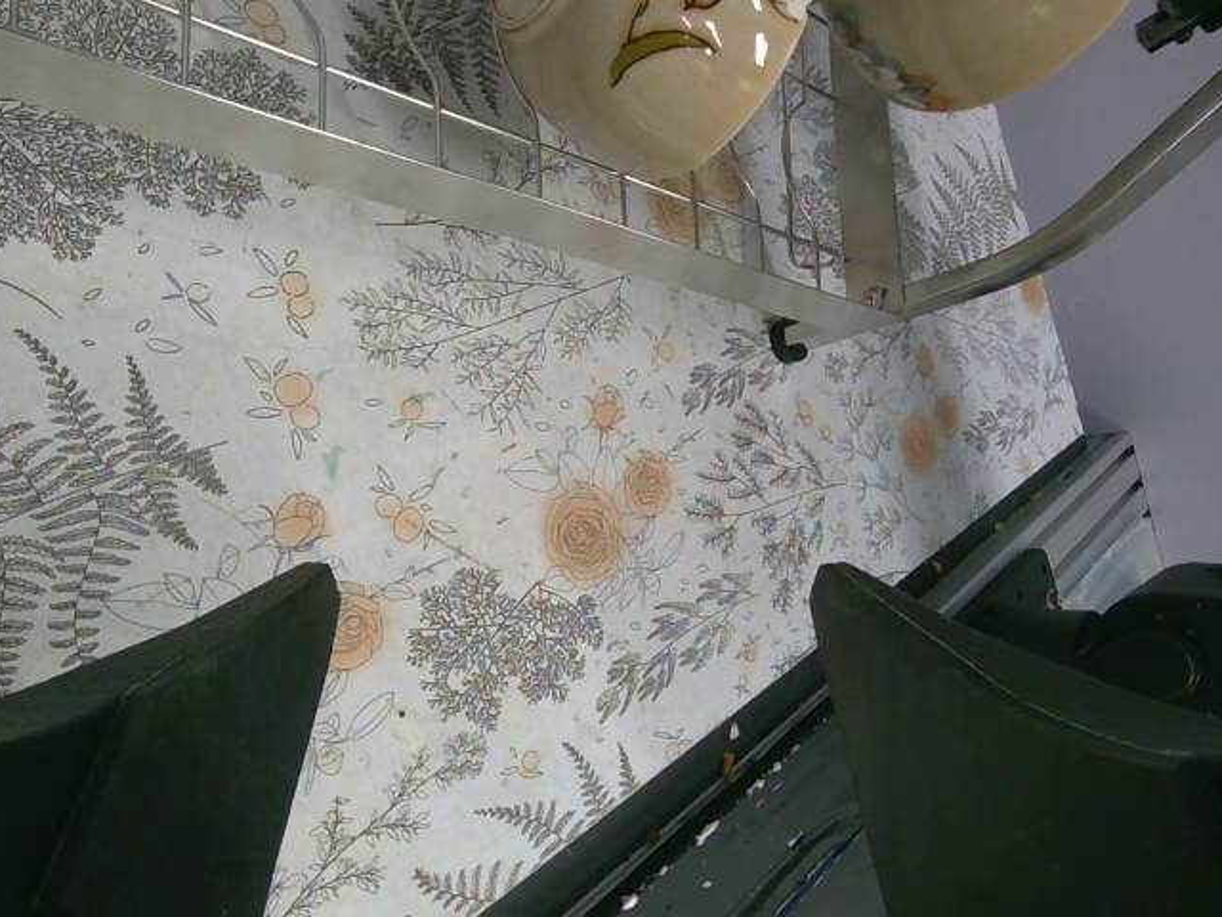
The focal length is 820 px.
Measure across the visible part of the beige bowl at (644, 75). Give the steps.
Actual span ≈ 8.2 cm
Opposite edges: (520, 89), (772, 89)
Apparent span = 772 − 520 = 252 px
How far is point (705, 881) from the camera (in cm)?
35.5
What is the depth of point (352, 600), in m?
0.28
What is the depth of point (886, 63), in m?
0.28
